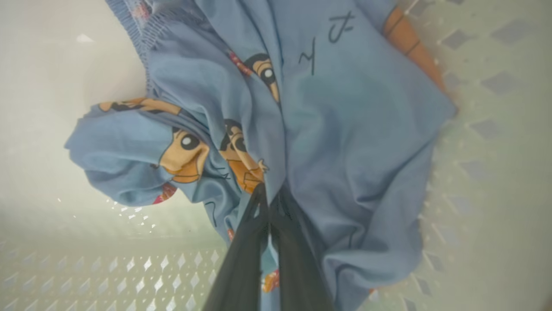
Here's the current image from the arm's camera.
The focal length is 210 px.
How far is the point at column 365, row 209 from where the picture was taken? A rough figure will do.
8 cm
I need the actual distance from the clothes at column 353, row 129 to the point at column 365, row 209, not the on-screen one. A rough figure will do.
3 cm
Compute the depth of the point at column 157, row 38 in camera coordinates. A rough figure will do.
9 cm
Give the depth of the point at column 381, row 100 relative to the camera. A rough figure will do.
7 cm
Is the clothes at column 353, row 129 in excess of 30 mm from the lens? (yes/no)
Yes
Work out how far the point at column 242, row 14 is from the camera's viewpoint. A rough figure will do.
8 cm
